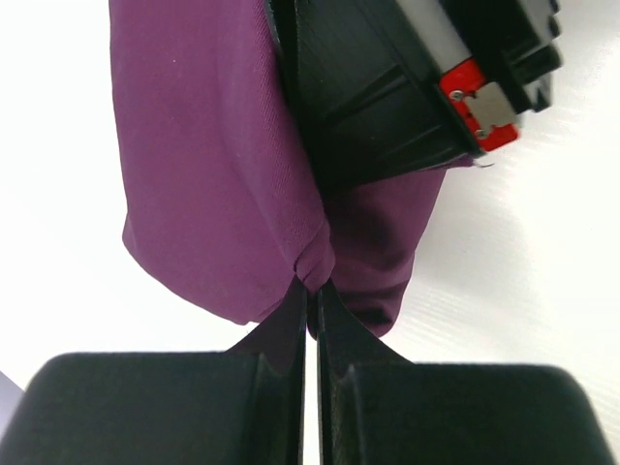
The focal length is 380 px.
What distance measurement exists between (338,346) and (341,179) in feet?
0.22

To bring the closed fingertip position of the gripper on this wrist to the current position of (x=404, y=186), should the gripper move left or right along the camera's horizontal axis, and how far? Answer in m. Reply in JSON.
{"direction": "right", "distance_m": 0.041}

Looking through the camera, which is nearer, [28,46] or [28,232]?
[28,46]

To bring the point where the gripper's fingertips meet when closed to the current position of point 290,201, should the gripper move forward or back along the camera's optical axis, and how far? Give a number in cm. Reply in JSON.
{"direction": "back", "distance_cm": 2.1}

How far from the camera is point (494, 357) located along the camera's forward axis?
0.21 meters

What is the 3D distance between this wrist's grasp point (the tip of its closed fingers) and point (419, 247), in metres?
0.09

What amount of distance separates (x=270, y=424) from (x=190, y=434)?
0.02 metres

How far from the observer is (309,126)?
12.5 centimetres

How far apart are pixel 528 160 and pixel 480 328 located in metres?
0.09

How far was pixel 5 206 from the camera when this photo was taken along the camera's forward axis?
392mm

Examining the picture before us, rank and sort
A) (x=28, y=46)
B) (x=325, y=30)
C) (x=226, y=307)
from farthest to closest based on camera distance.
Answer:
(x=28, y=46)
(x=226, y=307)
(x=325, y=30)

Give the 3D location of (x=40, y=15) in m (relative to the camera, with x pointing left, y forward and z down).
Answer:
(0.221, 0.300, -0.176)

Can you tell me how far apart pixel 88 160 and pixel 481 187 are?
30.6 cm

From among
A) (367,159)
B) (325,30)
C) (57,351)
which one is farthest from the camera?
(57,351)

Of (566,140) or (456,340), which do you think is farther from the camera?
(456,340)

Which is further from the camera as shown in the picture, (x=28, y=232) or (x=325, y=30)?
(x=28, y=232)

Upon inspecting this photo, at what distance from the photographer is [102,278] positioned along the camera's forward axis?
0.35 meters

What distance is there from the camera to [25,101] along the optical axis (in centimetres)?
33.4

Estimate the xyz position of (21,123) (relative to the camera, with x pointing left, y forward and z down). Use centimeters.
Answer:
(27.2, 34.5, -10.3)

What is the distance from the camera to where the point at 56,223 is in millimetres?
358

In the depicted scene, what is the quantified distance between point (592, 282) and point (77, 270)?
40.6 centimetres

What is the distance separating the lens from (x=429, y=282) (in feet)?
0.70

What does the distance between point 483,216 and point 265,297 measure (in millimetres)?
118

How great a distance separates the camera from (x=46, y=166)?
0.34 meters

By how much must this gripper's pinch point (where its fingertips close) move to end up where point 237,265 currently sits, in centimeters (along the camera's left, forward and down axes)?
(3.9, 4.6, -0.5)

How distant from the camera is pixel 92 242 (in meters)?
0.34

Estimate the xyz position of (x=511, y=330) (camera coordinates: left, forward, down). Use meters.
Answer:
(-0.103, 0.199, 0.051)
